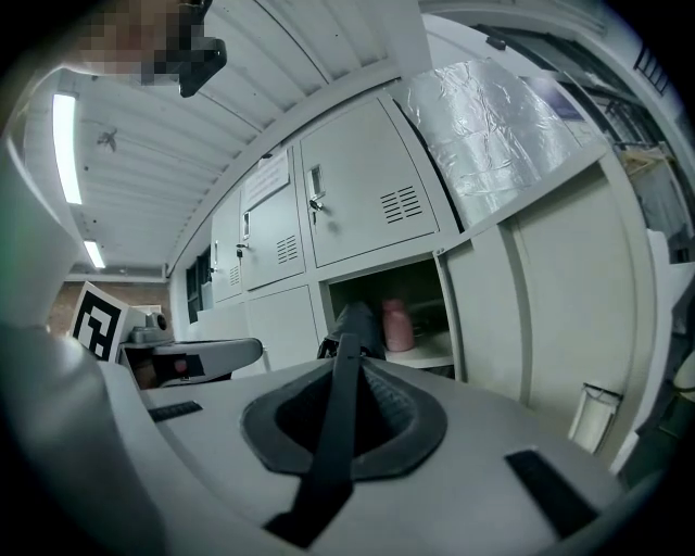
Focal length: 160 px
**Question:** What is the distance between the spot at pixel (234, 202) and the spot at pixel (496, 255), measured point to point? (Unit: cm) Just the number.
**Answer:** 80.5

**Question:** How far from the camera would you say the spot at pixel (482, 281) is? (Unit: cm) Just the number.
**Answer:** 15.9

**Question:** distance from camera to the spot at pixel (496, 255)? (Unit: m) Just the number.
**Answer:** 0.127

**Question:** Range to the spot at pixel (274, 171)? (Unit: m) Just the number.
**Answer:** 0.447

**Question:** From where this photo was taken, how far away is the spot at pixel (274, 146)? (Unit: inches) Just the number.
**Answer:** 43.2

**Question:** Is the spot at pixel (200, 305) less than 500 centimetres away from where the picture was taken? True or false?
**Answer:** True.

